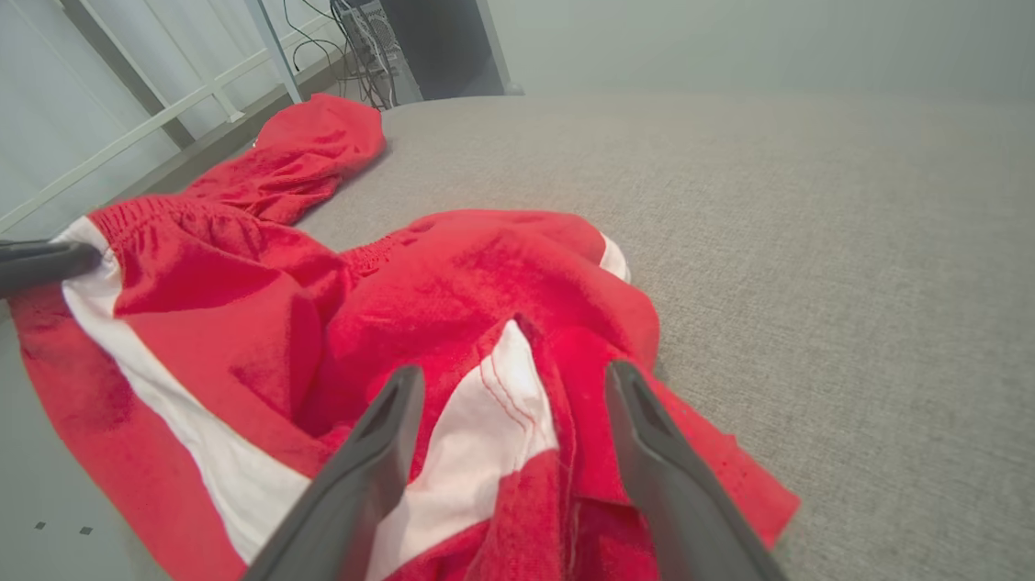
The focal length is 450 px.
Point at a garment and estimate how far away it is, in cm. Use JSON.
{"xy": [213, 351], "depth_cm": 13.8}
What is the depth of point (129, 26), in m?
1.666
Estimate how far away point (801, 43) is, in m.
0.496
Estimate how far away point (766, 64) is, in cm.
53.4
